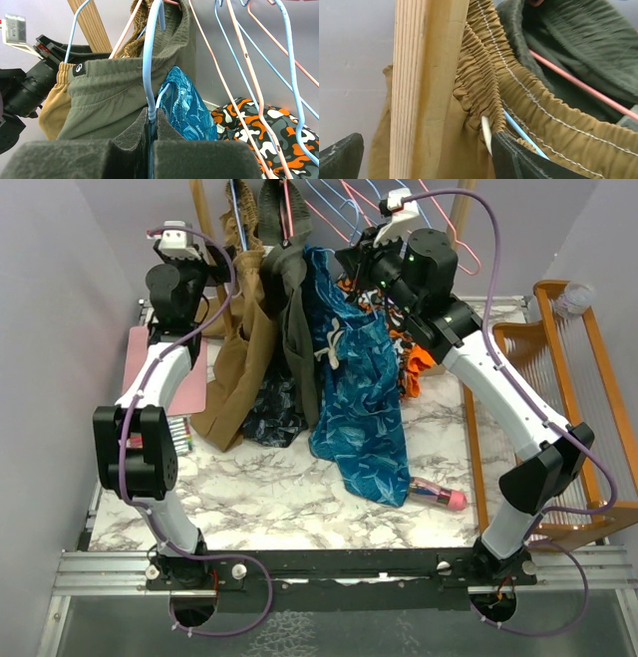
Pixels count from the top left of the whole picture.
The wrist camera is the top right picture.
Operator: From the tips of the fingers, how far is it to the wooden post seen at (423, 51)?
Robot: Around 6.9 cm.
